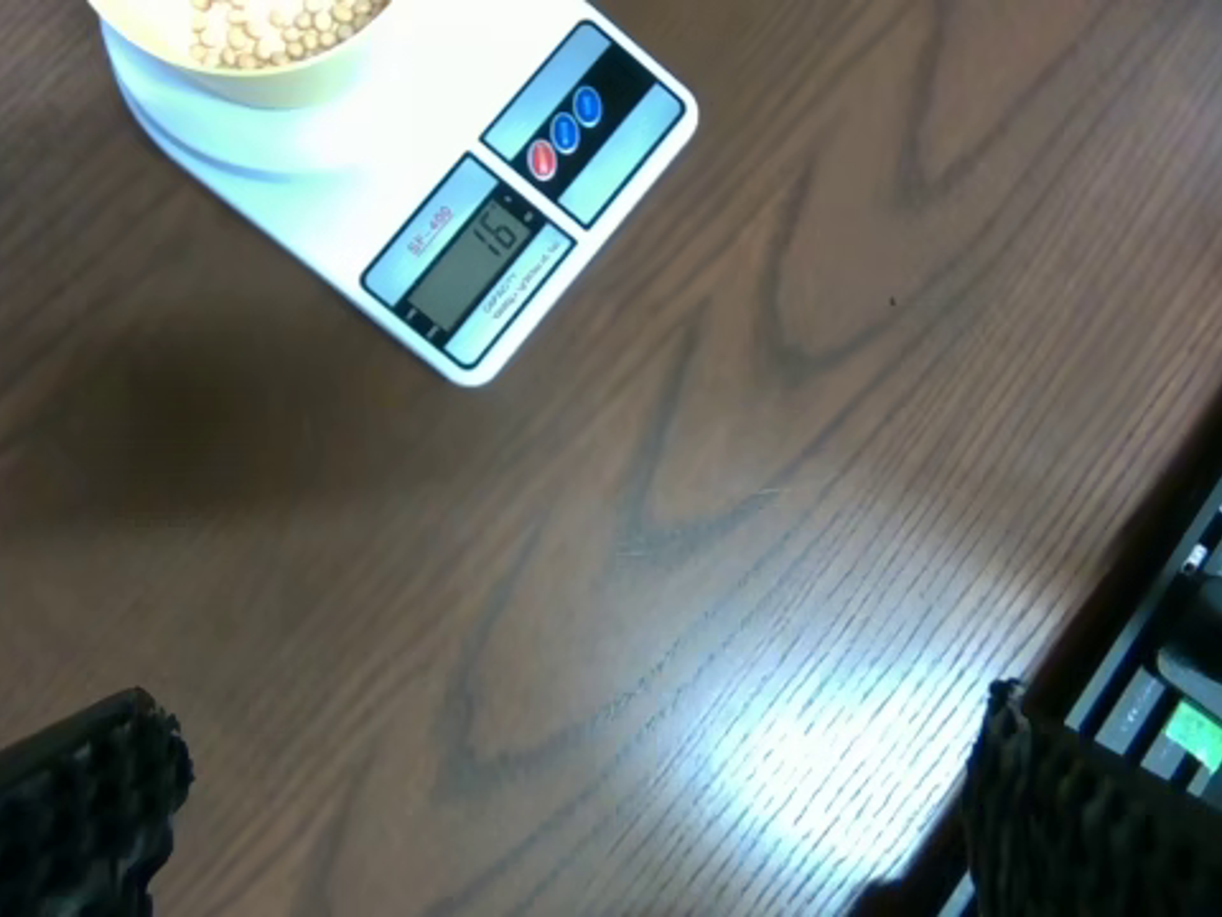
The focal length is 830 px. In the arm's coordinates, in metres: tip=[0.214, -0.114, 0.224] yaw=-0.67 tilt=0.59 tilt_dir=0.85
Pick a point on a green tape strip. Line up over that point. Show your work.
Green tape strip: at (1195, 729)
Where the gripper would land: (559, 622)
Error right in the image ≈ 0.249 m
Error up in the image ≈ -0.041 m
Image right, in the arm's axes = (cos(yaw), sin(yaw)) = (cos(-0.67), sin(-0.67)) = (0.784, -0.621)
Image up, in the arm's axes = (-sin(yaw), cos(yaw)) = (0.621, 0.784)
Move = error right × image right + error up × image up = 0.249 × (0.784, -0.621) + (-0.041) × (0.621, 0.784) = (0.170, -0.187) m
Goal = tip + move = (0.214, -0.114) + (0.170, -0.187) = (0.384, -0.301) m
Length of the move = √(0.170² + (-0.187)²) = 0.253 m
Lined up already (within 0.02 m)? 0.253 ≥ 0.02, so no
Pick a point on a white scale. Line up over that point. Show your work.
White scale: at (449, 187)
Where the gripper would land: (559, 622)
Error right in the image ≈ -0.044 m
Error up in the image ≈ 0.167 m
Image right, in the arm's axes = (cos(yaw), sin(yaw)) = (cos(-0.67), sin(-0.67)) = (0.784, -0.621)
Image up, in the arm's axes = (-sin(yaw), cos(yaw)) = (0.621, 0.784)
Move = error right × image right + error up × image up = -0.044 × (0.784, -0.621) + 0.167 × (0.621, 0.784) = (0.069, 0.158) m
Goal = tip + move = (0.214, -0.114) + (0.069, 0.158) = (0.283, 0.044) m
Length of the move = √(0.069² + 0.158²) = 0.172 m
Lined up already (within 0.02 m)? 0.172 ≥ 0.02, so no
